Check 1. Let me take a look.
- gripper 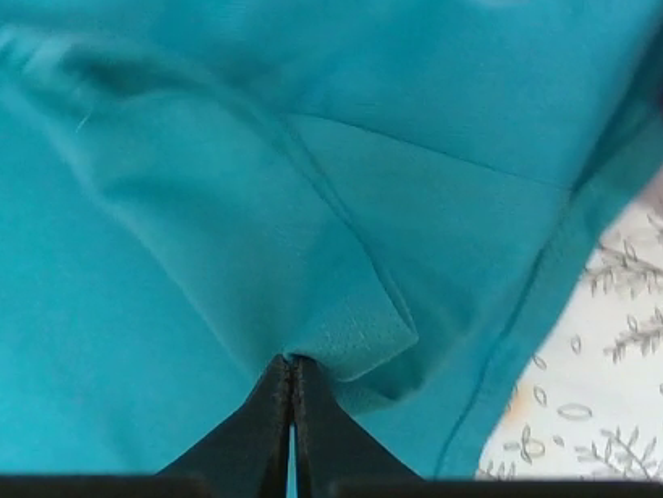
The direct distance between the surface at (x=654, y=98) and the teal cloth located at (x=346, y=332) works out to 0.11 metres.
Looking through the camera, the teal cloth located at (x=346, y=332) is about 0.17 metres away.
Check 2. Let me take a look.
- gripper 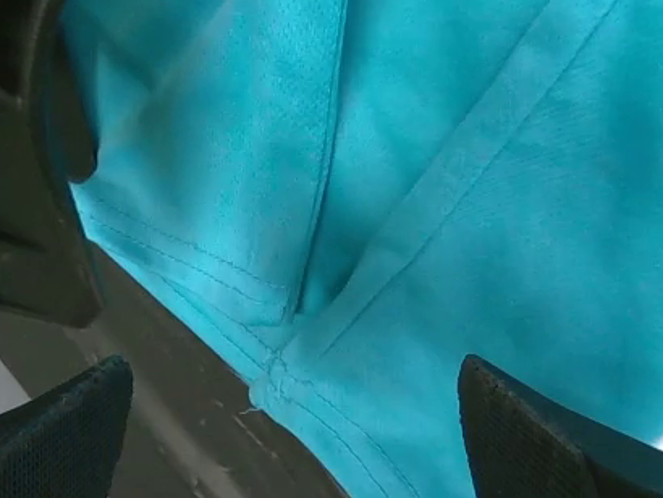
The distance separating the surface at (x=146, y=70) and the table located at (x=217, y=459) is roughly 0.15 metres.
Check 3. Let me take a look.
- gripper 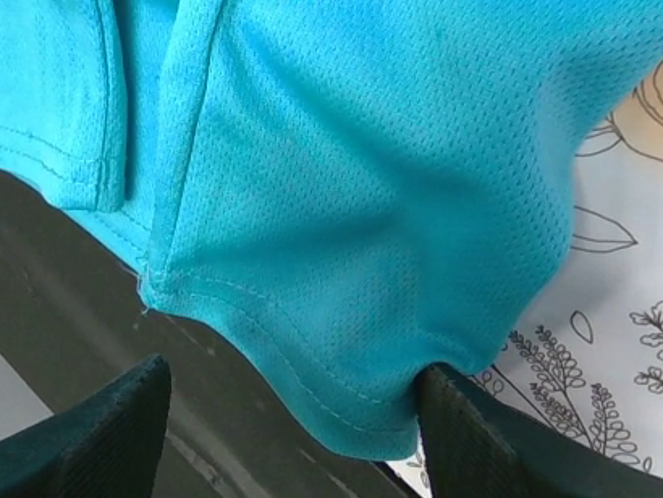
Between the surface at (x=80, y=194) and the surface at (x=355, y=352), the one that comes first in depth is the surface at (x=355, y=352).
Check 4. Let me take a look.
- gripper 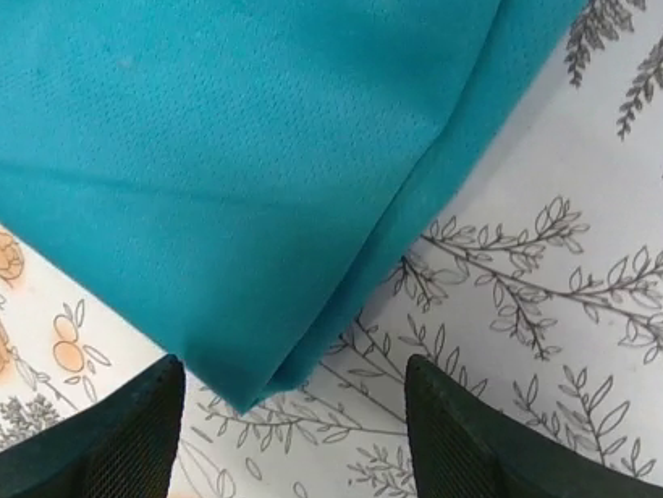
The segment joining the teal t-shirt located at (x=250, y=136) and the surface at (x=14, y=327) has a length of 0.12 metres.
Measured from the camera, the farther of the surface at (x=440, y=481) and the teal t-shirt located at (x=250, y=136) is the teal t-shirt located at (x=250, y=136).
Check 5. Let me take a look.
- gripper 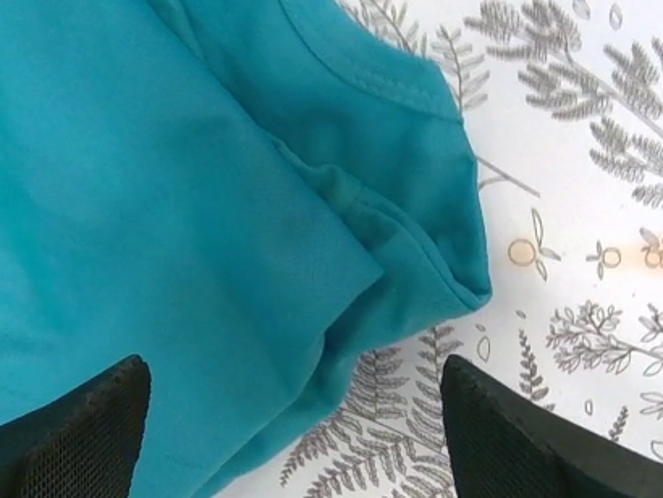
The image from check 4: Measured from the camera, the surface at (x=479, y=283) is 0.14 metres away.
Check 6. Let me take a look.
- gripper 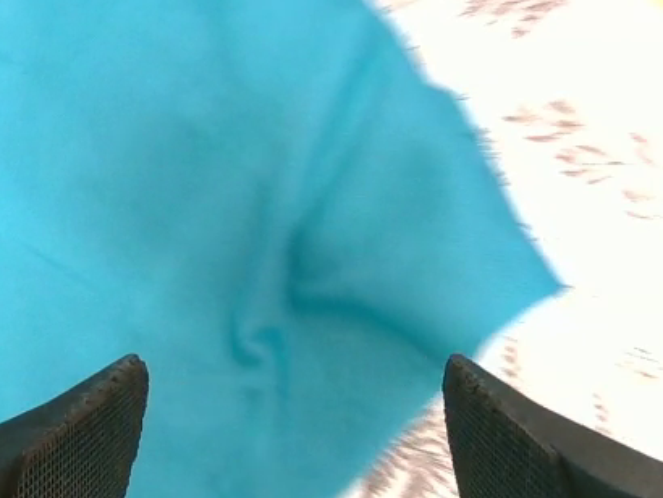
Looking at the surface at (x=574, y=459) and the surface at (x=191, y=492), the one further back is the surface at (x=191, y=492).
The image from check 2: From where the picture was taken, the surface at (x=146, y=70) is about 0.21 metres away.
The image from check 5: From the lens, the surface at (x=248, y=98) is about 0.19 metres away.
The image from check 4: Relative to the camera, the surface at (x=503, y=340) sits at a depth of 0.14 metres.
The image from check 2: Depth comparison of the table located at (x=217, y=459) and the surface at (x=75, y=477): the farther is the table located at (x=217, y=459).
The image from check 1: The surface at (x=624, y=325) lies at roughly 0.21 metres from the camera.
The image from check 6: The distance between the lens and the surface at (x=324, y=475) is 0.24 metres.
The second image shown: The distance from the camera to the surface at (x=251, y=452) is 0.24 metres.
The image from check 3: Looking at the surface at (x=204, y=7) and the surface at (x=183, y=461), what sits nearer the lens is the surface at (x=204, y=7).
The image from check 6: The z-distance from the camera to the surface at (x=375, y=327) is 0.23 metres.
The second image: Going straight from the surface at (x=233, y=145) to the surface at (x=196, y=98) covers 0.02 metres.
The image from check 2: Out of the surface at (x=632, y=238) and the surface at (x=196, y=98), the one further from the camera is the surface at (x=196, y=98).
